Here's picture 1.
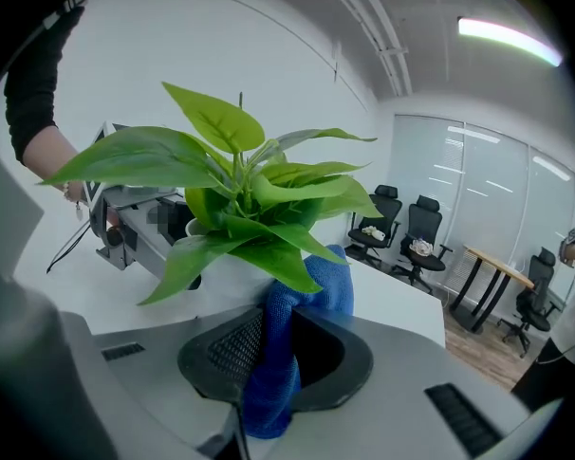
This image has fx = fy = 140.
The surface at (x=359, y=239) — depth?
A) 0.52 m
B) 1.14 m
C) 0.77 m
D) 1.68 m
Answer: D) 1.68 m
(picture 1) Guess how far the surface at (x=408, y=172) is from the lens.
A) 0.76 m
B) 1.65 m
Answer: B) 1.65 m
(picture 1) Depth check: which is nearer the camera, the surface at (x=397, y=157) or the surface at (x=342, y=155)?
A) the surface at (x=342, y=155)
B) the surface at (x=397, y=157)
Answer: A) the surface at (x=342, y=155)
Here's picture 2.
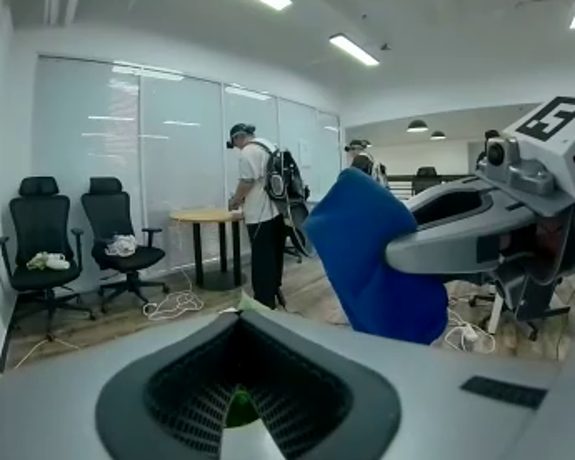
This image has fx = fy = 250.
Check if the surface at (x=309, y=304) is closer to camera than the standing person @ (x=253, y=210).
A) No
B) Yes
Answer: A) No
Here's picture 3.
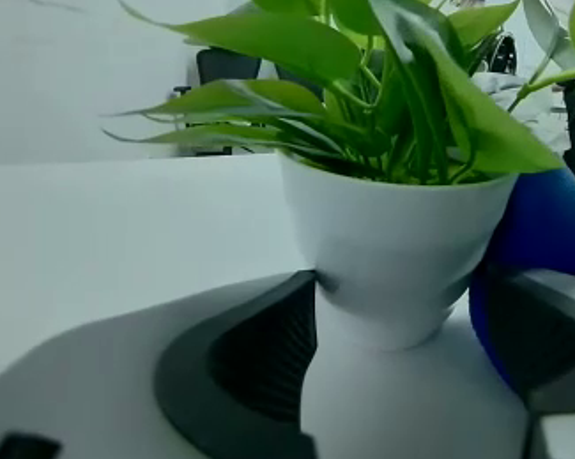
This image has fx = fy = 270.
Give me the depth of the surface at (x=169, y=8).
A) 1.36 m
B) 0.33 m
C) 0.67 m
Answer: A) 1.36 m
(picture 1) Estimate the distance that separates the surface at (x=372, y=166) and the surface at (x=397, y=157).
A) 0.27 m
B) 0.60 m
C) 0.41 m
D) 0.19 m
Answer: C) 0.41 m
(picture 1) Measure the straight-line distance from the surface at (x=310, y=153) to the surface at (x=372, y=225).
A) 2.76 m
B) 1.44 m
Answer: B) 1.44 m
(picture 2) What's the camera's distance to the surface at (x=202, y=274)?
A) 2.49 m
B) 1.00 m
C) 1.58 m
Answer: A) 2.49 m
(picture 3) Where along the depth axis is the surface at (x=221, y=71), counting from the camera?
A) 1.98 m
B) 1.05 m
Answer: A) 1.98 m
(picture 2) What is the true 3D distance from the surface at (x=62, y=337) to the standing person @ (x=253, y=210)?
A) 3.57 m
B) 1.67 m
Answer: B) 1.67 m
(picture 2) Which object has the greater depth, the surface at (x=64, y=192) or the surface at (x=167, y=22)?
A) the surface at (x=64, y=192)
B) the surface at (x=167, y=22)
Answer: B) the surface at (x=167, y=22)
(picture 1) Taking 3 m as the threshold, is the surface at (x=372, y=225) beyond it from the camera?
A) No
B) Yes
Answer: A) No
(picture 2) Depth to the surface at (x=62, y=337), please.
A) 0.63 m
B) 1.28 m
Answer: B) 1.28 m
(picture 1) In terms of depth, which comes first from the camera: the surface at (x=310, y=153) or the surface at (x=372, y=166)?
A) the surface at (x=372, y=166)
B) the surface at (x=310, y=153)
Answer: B) the surface at (x=310, y=153)
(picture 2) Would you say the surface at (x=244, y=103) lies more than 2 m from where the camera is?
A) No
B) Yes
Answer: B) Yes
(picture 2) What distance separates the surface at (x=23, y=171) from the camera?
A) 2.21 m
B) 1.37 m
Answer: B) 1.37 m
